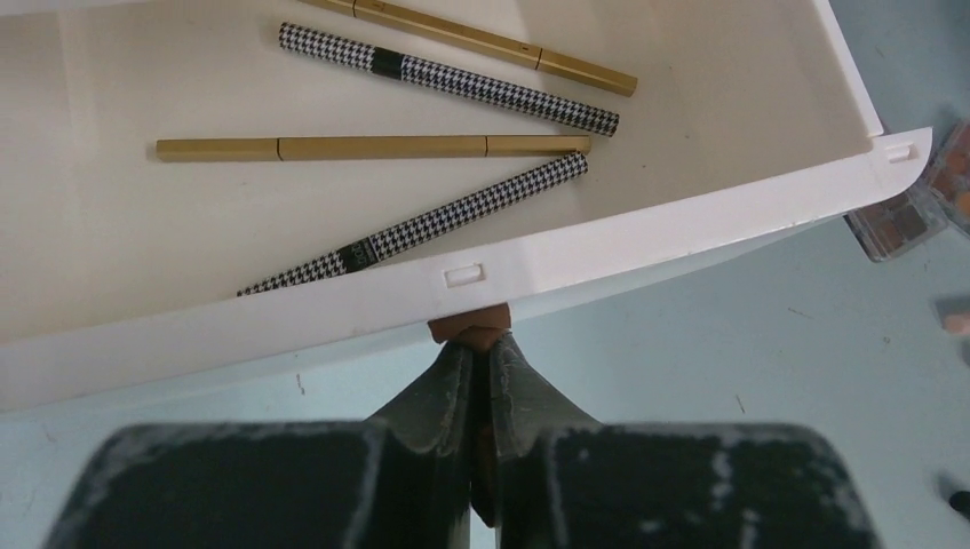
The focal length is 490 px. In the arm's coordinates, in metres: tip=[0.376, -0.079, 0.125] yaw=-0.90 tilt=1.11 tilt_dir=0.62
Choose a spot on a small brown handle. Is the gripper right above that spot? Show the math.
Small brown handle: pixel (467, 329)
Going straight down, the gripper lands at: (482, 334)
Gap right in the picture ≈ -0.006 m
Gap up in the picture ≈ -0.001 m
Picture right, in the arm's axes = (cos(yaw), sin(yaw)) = (cos(-0.90), sin(-0.90)) = (0.622, -0.783)
Picture up, in the arm's axes = (-sin(yaw), cos(yaw)) = (0.783, 0.622)
Move = gap right · picture right + gap up · picture up = -0.006 · (0.622, -0.783) + (-0.001) · (0.783, 0.622) = (-0.005, 0.004) m
Goal = tip + move = (0.376, -0.079) + (-0.005, 0.004) = (0.371, -0.075) m
Length of the move = √((-0.005)² + 0.004²) = 0.006 m
Lined up (within 0.02 m)? 0.006 < 0.02, so yes
